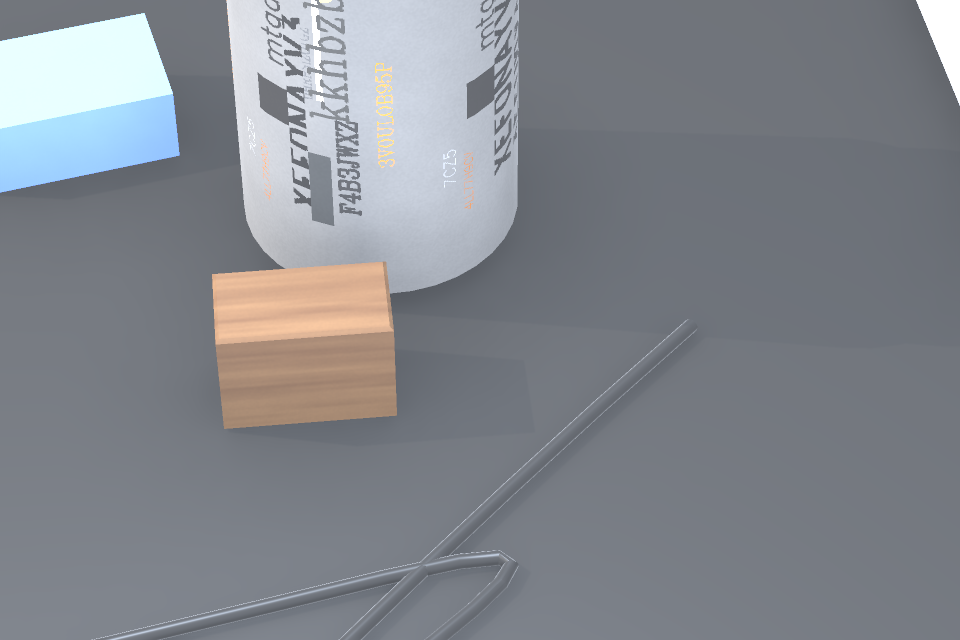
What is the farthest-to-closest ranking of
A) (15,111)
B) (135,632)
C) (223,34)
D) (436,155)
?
(223,34), (15,111), (436,155), (135,632)

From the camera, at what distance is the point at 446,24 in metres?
0.639

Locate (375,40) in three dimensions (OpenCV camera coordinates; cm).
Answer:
(-2.4, -6.3, 63.6)

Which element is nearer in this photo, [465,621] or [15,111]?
[465,621]

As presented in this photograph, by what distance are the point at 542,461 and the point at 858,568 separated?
7.8 centimetres

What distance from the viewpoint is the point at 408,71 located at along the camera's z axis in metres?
0.644

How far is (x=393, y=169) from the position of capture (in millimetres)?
665

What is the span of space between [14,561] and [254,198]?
0.113 metres

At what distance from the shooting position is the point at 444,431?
670 millimetres

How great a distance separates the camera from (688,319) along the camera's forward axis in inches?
27.21

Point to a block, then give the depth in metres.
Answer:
(304, 344), 0.652 metres

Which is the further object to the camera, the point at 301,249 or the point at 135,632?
the point at 301,249

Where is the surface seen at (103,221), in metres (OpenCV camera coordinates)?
(-0.097, -0.025, 0.721)

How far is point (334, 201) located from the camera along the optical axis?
0.673 meters

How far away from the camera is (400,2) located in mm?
629

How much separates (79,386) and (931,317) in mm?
210

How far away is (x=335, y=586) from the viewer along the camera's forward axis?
63.2cm

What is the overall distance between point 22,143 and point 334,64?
4.52 inches
